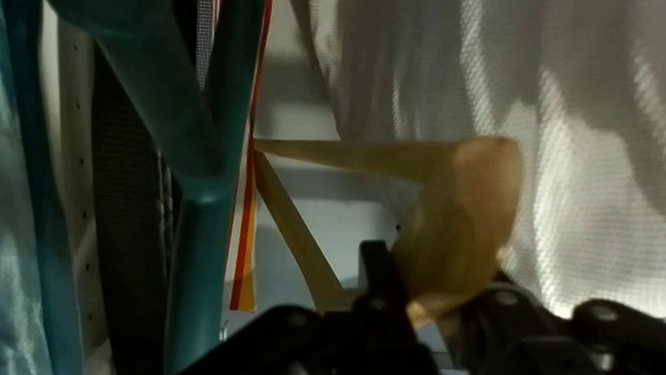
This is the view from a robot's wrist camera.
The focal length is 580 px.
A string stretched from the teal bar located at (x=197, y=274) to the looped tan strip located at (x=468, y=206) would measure 104 millimetres.
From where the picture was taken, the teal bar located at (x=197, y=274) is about 194 millimetres away.
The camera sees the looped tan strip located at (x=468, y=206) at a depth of 126 millimetres.
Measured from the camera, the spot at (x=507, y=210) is 125 millimetres away.
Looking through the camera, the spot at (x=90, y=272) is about 323 millimetres away.
